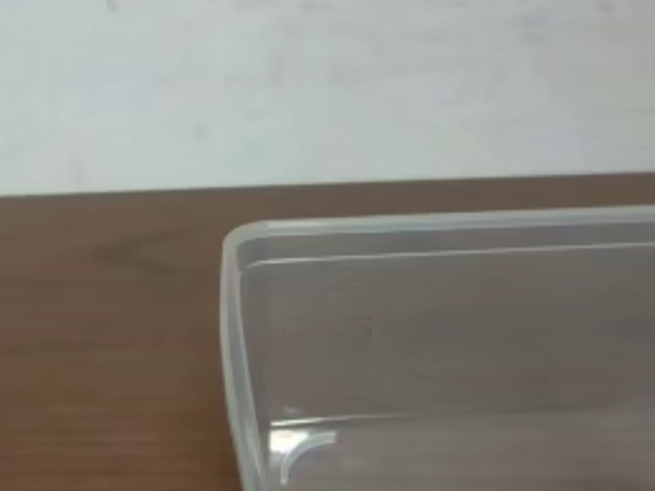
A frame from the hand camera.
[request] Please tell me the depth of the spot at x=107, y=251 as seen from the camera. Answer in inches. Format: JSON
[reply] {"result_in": 20.9}
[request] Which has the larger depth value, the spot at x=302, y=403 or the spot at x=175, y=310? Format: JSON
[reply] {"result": "spot at x=175, y=310"}
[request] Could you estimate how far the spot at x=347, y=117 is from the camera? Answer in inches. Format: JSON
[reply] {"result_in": 23.6}
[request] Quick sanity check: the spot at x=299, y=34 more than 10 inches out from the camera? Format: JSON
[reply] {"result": true}
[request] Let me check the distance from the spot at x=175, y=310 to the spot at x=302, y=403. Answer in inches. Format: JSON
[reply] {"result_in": 5.0}
